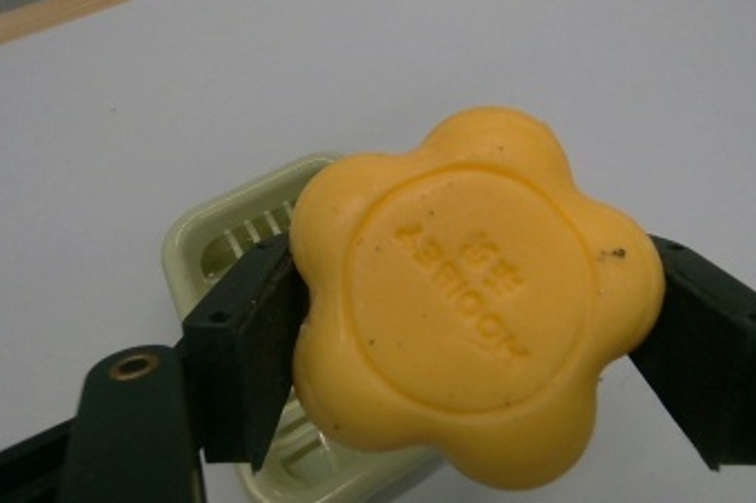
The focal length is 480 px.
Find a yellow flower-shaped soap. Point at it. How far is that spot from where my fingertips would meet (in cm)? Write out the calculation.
Where the fingertips would meet: at (452, 268), depth ~ 11.4 cm
Yellow flower-shaped soap: at (485, 277), depth ~ 7.0 cm
Ahead = object depth - fingertip depth = 7.0 - 11.4 = -4.4 cm
Right of the fingertips ~ 0.1 cm
Down from the fingertips ~ -0.2 cm
Straight-line distance = sqrt(ahead**2 + right**2 + down**2) = sqrt((-4.4)**2 + 0.1**2 + (-0.2)**2) = 4.4 cm
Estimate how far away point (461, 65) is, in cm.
26.5
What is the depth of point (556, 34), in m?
0.274
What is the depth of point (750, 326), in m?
0.067
